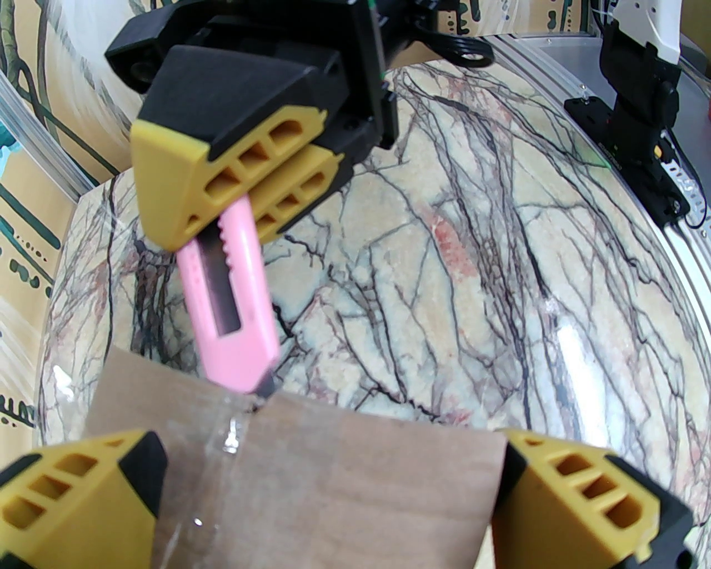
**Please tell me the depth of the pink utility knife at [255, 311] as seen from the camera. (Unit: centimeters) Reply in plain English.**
The camera sees the pink utility knife at [255, 311] at a depth of 10.2 cm.

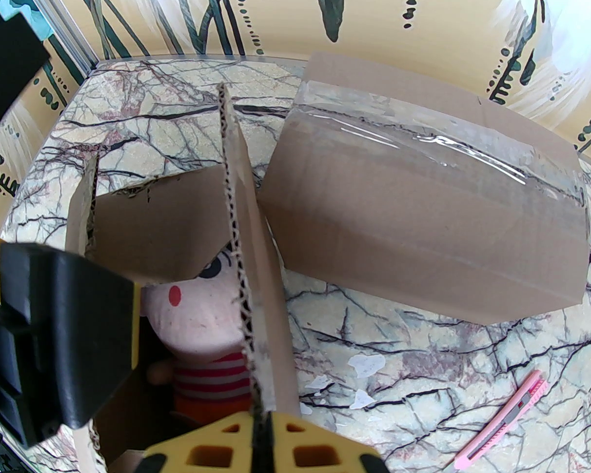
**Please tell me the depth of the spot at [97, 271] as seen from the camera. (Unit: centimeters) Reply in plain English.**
The camera sees the spot at [97, 271] at a depth of 8.4 cm.

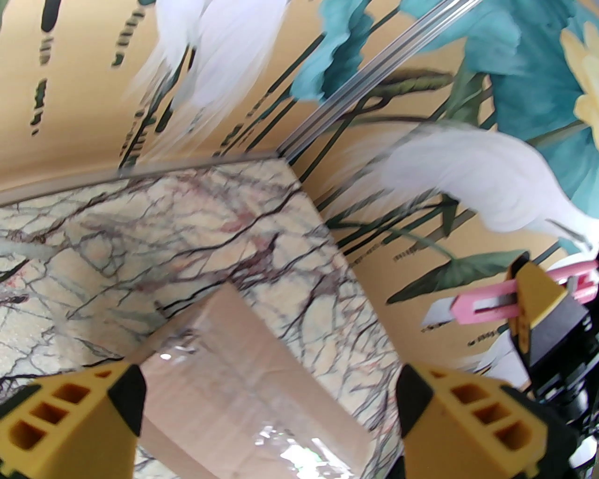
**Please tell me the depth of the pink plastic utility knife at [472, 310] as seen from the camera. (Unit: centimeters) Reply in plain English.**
The camera sees the pink plastic utility knife at [472, 310] at a depth of 16.6 cm.

